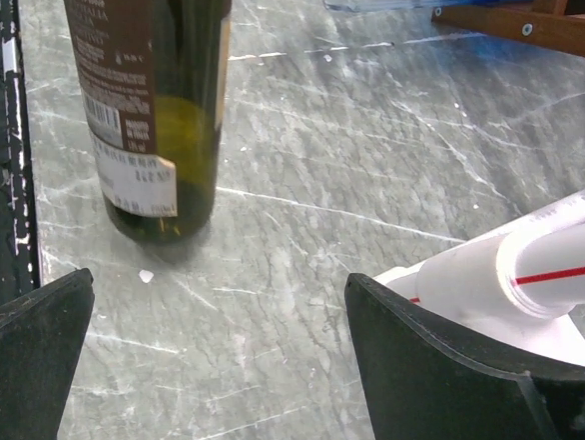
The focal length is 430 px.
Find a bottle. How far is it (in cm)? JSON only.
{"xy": [147, 35], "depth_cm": 17.2}
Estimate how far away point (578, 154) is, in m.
0.38
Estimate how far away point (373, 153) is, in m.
0.36
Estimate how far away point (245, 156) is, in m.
0.35
